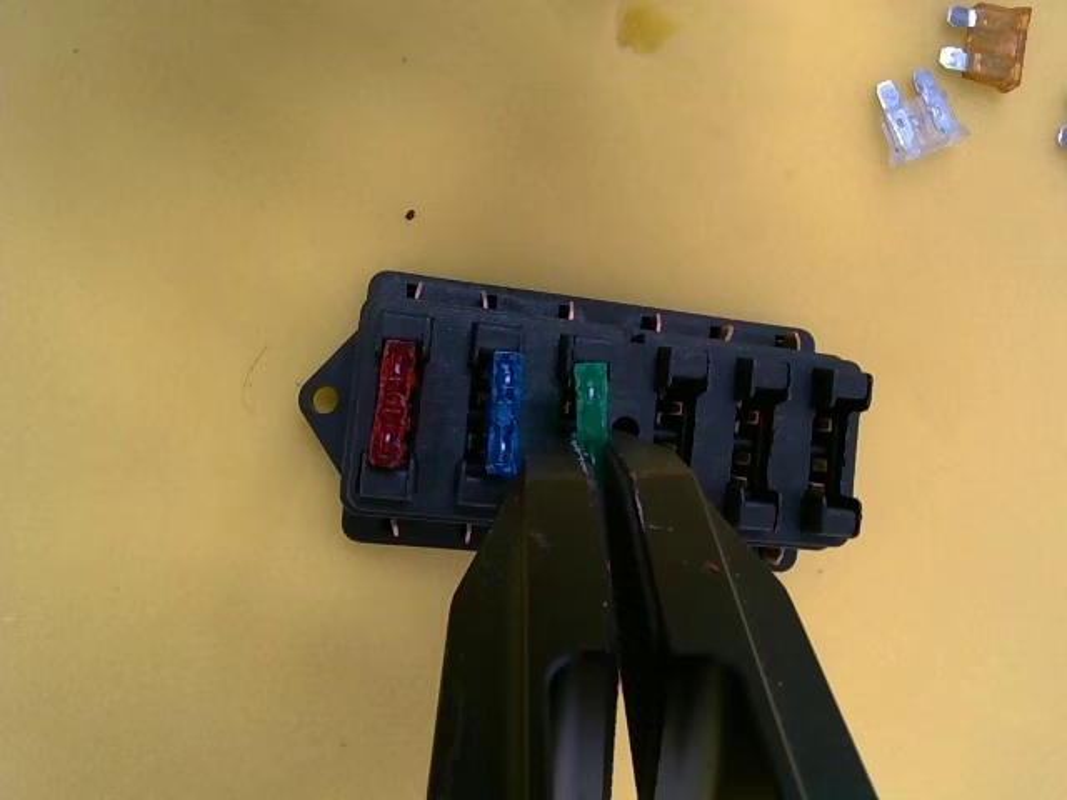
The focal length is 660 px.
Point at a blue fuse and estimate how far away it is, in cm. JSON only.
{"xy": [505, 419], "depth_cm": 10.7}
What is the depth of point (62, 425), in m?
0.120
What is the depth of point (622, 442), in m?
0.100
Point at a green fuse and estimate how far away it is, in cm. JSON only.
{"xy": [589, 402], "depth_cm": 10.5}
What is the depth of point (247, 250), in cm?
12.5
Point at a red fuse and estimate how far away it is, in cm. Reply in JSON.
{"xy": [394, 405], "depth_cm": 10.6}
